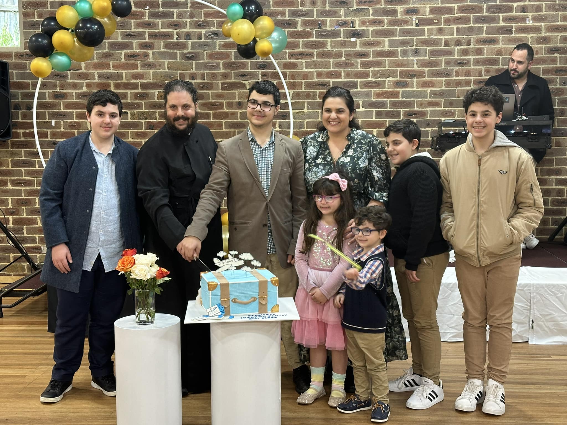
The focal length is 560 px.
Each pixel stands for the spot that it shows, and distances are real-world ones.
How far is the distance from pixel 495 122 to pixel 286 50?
2916mm

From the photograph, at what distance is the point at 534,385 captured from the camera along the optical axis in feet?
10.2

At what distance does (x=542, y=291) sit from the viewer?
3.75 meters

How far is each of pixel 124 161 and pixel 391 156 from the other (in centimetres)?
142

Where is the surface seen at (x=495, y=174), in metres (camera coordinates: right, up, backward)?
(1.03, 0.19, -2.68)

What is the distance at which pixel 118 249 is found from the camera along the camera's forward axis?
2.94m

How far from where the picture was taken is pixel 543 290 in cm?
375

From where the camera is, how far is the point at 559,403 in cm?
288

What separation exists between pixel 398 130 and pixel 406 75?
262cm

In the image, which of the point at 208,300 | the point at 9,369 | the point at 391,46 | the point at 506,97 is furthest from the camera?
the point at 391,46

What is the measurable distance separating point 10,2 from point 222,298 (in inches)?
176

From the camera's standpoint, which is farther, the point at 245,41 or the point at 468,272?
the point at 245,41

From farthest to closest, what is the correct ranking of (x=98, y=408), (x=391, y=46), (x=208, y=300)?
(x=391, y=46)
(x=98, y=408)
(x=208, y=300)

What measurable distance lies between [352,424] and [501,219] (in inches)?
47.8

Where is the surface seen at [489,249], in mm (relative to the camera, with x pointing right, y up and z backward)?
(994, -181, -2676)

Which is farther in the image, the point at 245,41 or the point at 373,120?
the point at 373,120

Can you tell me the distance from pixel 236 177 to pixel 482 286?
1.37 meters

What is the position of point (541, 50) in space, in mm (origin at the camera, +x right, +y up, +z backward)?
(2392, 1501, -5156)

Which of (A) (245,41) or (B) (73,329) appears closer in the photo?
(B) (73,329)

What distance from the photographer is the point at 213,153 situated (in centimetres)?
309

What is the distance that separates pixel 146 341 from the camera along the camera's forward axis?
2398mm

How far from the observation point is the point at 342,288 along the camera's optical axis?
109 inches

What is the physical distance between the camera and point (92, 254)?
2.88m
